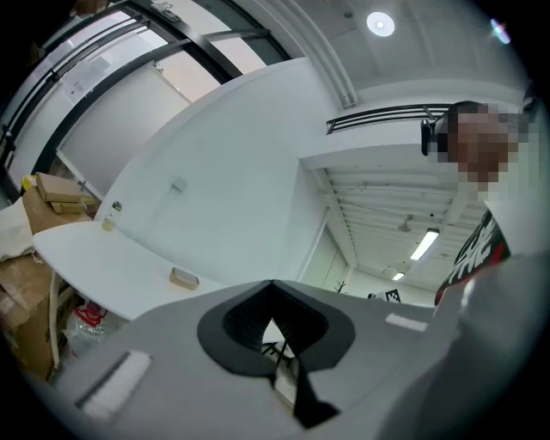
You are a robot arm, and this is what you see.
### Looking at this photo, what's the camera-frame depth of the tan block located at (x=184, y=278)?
~0.57 metres

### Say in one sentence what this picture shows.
A wide fisheye view from a gripper-mounted camera shows a white-walled room with a pale table, cardboard boxes on the left and a person with a blurred face on the right.

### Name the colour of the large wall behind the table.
White

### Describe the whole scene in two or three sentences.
The view is tilted and strongly curved, taking in an indoor space with white walls, ceiling lights and dark-framed windows at the upper left. A pale tabletop holds a small tan block-like item and a small bottle-like item, with cardboard boxes and a clear plastic container with a red top beside it. A dark gripper part sits at the bottom centre, and a person whose face is pixelated is at the right.

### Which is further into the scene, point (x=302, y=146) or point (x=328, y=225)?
point (x=328, y=225)

